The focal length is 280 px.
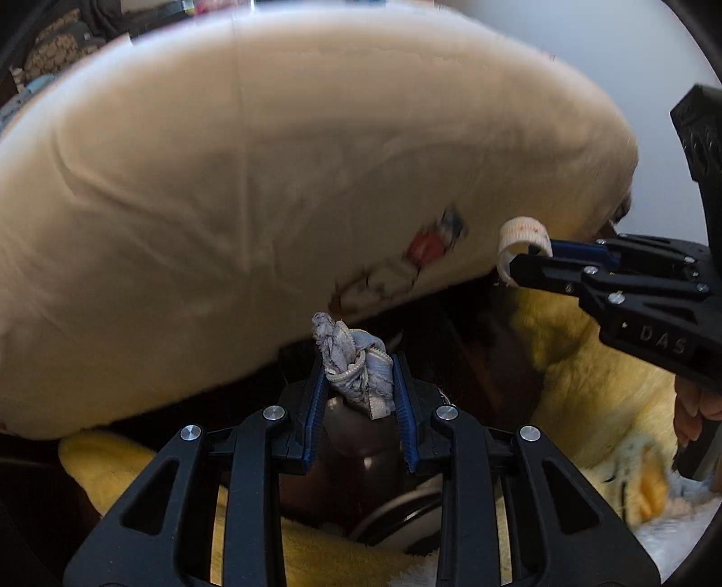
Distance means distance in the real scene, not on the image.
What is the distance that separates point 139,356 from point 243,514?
0.14m

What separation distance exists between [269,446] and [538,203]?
270 mm

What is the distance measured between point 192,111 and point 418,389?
5.22 inches

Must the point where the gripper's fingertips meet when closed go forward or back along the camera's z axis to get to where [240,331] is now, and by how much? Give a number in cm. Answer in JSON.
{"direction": "forward", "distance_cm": 3.8}

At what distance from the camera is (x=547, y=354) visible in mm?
355

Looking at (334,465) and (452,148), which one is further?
(334,465)

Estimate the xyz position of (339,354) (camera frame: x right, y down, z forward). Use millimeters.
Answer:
(-9, 25, 109)

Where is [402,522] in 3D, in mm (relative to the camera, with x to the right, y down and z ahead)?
(51, 292, 258)

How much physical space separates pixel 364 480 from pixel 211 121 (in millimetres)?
474

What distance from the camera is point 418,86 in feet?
0.34

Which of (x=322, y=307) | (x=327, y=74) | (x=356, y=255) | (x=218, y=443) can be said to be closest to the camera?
(x=218, y=443)

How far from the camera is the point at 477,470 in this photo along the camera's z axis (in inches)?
2.03

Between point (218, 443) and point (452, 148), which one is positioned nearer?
point (218, 443)

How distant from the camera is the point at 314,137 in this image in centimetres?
9.9

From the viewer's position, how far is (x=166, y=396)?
197 mm

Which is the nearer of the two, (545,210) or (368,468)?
(545,210)

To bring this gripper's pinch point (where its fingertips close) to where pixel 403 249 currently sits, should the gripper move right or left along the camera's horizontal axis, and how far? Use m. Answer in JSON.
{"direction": "right", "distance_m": 0.028}

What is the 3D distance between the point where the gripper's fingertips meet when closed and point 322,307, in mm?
84

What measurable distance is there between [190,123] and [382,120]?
80 millimetres

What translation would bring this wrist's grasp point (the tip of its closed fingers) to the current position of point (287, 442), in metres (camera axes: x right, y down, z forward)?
(-0.021, 0.008, -0.062)

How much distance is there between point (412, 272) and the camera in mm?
217

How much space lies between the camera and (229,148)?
3.39 inches

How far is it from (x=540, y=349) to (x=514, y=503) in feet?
1.33

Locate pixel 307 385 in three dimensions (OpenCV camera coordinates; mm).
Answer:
(-20, 34, 96)

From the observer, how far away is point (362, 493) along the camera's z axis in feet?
1.18

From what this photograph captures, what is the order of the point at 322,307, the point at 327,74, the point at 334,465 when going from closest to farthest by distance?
the point at 327,74 < the point at 322,307 < the point at 334,465

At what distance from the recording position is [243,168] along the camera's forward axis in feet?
0.31
